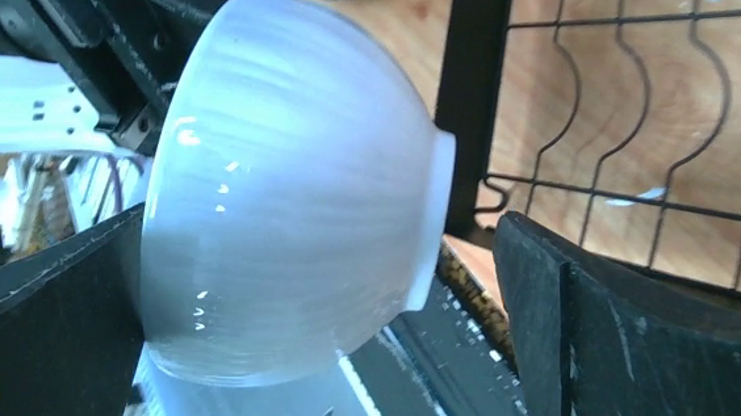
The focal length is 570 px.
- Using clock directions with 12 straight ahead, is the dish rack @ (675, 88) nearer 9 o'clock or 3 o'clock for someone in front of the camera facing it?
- 9 o'clock
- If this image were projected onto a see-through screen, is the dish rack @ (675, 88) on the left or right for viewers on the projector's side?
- Right
